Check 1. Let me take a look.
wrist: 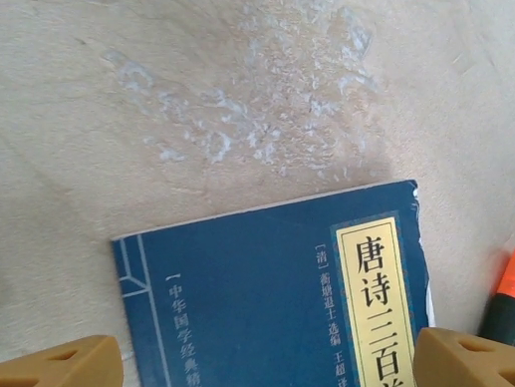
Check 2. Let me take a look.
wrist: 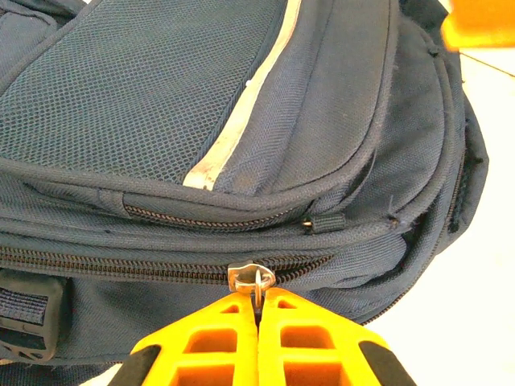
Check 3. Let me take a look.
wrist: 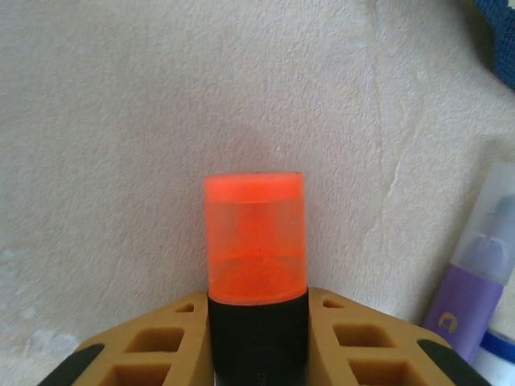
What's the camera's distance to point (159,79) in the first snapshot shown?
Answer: 0.144 metres.
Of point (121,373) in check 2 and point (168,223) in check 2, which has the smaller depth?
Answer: Closer: point (121,373) in check 2
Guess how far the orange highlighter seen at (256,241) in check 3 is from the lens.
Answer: Close to 0.076 metres.
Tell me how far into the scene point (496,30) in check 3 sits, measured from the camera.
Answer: That's 0.092 metres.
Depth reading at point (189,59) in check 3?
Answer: Close to 0.091 metres.
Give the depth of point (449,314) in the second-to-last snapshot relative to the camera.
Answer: Around 0.224 metres.
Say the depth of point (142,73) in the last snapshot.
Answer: Point (142,73) in the last snapshot sits about 0.091 metres away.
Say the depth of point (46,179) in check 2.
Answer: It's roughly 0.113 metres from the lens.
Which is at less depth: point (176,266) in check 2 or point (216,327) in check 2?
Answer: That's point (216,327) in check 2.
